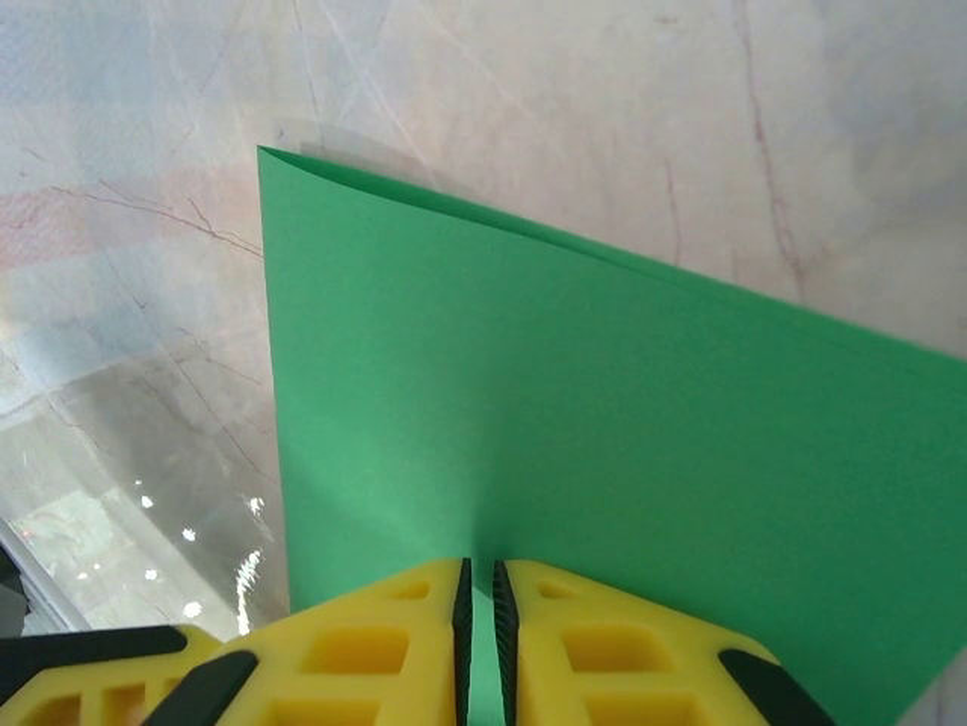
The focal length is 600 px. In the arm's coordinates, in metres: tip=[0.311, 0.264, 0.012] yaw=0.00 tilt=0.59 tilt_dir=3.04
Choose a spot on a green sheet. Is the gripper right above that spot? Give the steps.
Green sheet: pixel (505, 386)
Where the gripper would land: (486, 588)
Gap right in the picture ≈ 0.005 m
Gap up in the picture ≈ 0.037 m
Picture right, in the arm's axes = (cos(yaw), sin(yaw)) = (cos(0.00), sin(0.00)) = (1.000, 0.000)
Picture up, in the arm's axes = (-sin(yaw), cos(yaw)) = (0.000, 1.000)
Move = gap right · picture right + gap up · picture up = 0.005 · (1.000, 0.000) + 0.037 · (0.000, 1.000) = (0.005, 0.037) m
New position = tip + move = (0.311, 0.264) + (0.005, 0.037) = (0.316, 0.301) m
Length of the move = √(0.005² + 0.037²) = 0.037 m
Lined up (within 0.02 m)? 0.037 ≥ 0.02, so no
